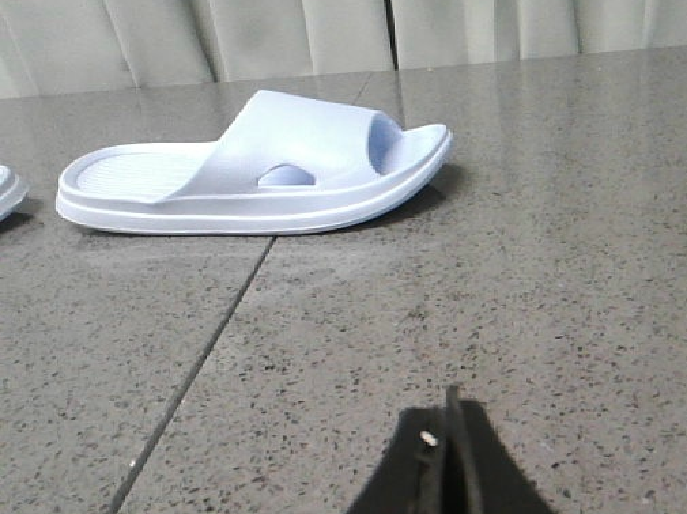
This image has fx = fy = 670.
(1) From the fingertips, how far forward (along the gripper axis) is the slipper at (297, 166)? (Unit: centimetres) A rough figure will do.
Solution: Around 26 centimetres forward.
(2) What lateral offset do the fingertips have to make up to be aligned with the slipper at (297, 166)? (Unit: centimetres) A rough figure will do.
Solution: Around 8 centimetres left.
